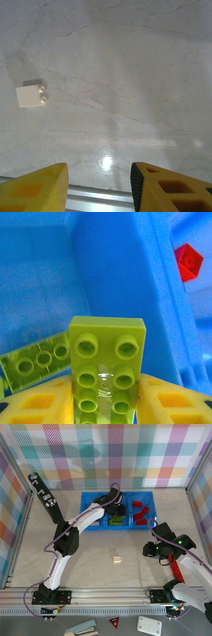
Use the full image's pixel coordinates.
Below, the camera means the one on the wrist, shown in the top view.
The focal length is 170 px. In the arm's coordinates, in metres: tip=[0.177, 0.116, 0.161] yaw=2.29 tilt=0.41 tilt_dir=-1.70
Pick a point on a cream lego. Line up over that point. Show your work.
Cream lego: at (30, 95)
Spot straight below the gripper: (129, 115)
Offset right in the image ≈ -0.146 m
Offset up in the image ≈ 0.026 m
Image right, in the arm's axes = (cos(yaw), sin(yaw)) = (cos(2.29), sin(2.29)) = (-0.659, 0.752)
Image up, in the arm's axes = (-sin(yaw), cos(yaw)) = (-0.752, -0.659)
Move = offset right * image right + offset up * image up = -0.146 * (-0.659, 0.752) + 0.026 * (-0.752, -0.659) = (0.077, -0.127) m
New position = tip + move = (0.177, 0.116) + (0.077, -0.127) = (0.254, -0.011) m
Length of the move = sqrt(0.077^2 + (-0.127)^2) = 0.149 m
Already lined up (within 0.02 m)? 0.149 >= 0.02, so no
